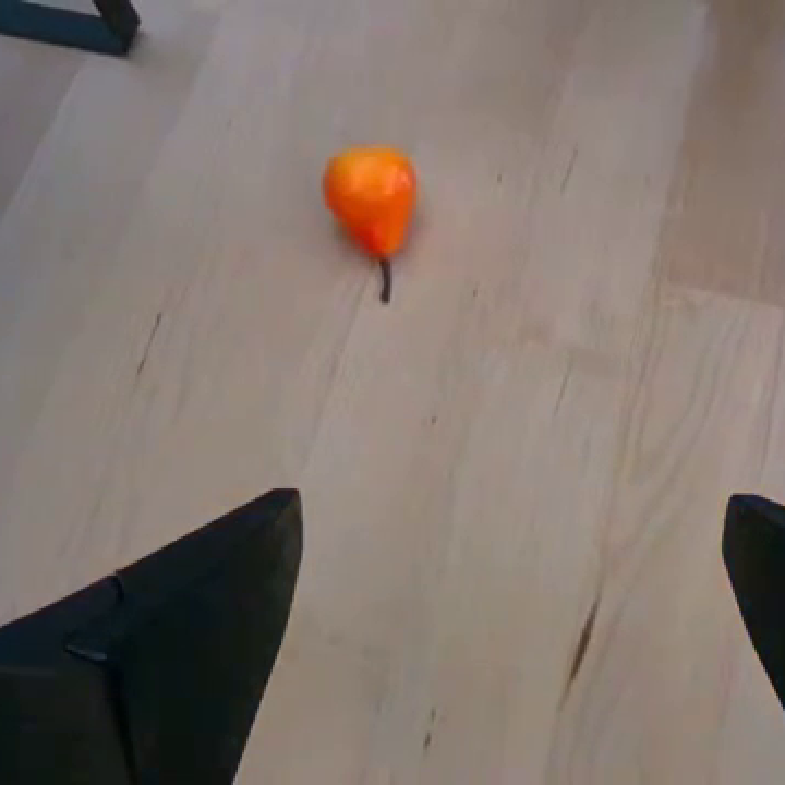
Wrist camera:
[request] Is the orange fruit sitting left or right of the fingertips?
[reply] left
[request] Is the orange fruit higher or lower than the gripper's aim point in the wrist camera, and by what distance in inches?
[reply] up by 1.5
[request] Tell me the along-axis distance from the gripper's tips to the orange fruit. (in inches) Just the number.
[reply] 5.5
